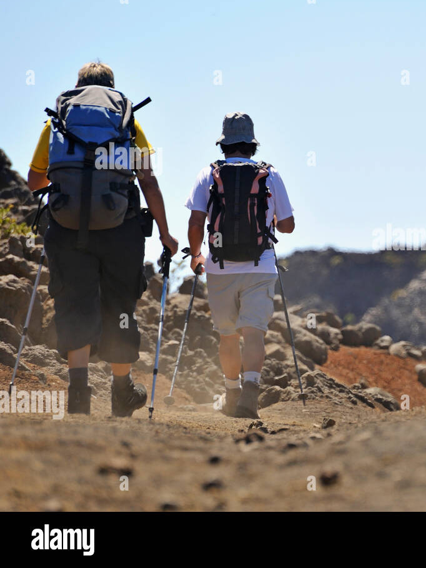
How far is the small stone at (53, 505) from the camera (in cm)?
607.4
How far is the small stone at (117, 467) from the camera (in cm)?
693.2
